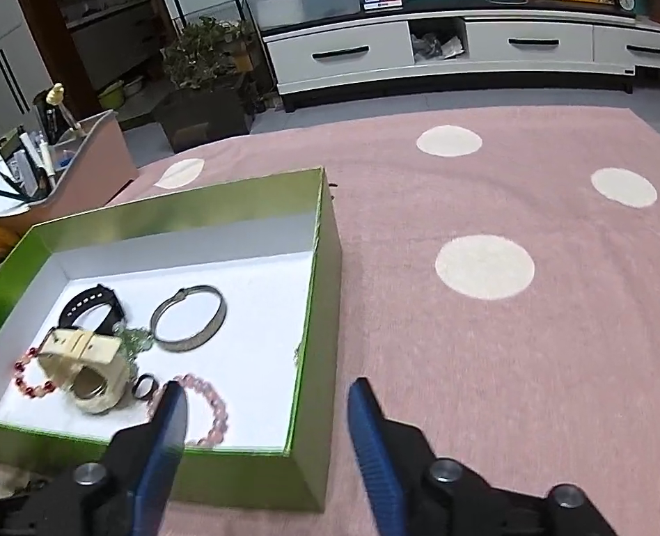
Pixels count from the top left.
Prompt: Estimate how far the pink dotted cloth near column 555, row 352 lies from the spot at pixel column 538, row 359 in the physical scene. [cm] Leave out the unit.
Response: 1.3

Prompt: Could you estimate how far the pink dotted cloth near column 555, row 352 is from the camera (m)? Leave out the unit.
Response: 0.228

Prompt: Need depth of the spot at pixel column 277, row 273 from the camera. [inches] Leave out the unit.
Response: 12.8

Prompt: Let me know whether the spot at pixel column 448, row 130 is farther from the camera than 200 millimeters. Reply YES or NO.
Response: YES.

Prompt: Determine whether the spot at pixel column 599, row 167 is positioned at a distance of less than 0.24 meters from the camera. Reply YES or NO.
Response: NO.

